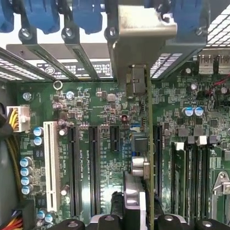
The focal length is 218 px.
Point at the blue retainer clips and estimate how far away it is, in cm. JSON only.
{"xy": [40, 12], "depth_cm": 8.7}
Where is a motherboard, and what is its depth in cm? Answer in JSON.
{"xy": [102, 142], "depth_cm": 21.3}
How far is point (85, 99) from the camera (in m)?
0.210
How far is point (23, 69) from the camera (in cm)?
15.6
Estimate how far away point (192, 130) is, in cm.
21.3
